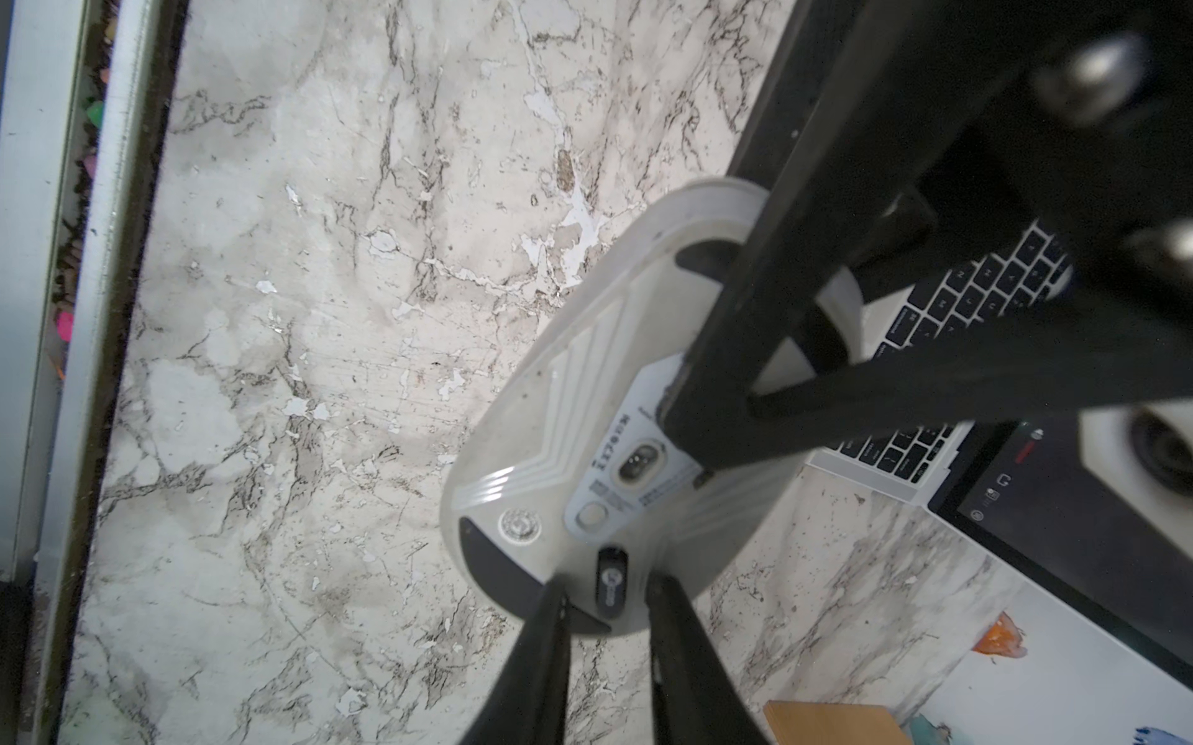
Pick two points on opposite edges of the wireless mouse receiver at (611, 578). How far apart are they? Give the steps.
True size ~ 1.7 cm
Endpoints: (610, 619), (613, 547)
Size in the image = sqrt((613 - 610)**2 + (619 - 547)**2) = 72 px
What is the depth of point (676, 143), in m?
0.209
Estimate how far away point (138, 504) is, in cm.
22.0
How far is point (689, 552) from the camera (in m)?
0.092
